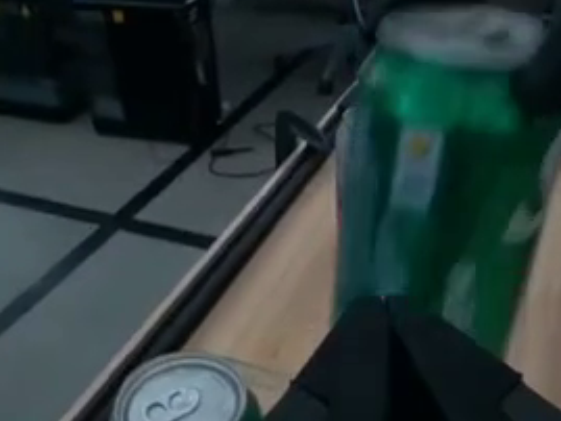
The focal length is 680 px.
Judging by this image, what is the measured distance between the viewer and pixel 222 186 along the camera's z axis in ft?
7.67

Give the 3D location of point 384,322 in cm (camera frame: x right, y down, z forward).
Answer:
(1.4, 1.5, 9.3)

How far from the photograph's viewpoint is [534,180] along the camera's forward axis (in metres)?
0.19

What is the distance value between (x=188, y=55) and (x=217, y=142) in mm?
352

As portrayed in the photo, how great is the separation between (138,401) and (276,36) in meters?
3.51

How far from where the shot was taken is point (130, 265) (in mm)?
1993

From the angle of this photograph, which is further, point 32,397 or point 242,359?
point 32,397

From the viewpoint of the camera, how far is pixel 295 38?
358.7 cm

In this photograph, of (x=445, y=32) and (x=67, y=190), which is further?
(x=67, y=190)

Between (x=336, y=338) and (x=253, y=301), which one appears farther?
(x=253, y=301)

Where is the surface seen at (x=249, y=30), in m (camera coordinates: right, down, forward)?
(-0.170, -1.002, 3.768)

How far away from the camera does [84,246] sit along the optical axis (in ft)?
6.83

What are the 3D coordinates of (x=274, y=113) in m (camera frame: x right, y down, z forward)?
(-0.023, -0.403, 2.815)

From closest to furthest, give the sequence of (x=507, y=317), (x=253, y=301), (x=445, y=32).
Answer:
(x=445, y=32) < (x=507, y=317) < (x=253, y=301)

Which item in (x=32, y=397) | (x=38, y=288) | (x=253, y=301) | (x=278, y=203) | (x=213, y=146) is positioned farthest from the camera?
(x=213, y=146)

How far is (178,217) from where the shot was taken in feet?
7.17

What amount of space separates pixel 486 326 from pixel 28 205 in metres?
2.31

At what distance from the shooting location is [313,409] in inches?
2.65

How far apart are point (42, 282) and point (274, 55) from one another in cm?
185.0

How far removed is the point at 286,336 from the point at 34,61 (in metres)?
2.62

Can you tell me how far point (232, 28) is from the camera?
12.526ft

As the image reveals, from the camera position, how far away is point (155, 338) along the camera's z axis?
0.48m

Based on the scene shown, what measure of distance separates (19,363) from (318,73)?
6.459ft
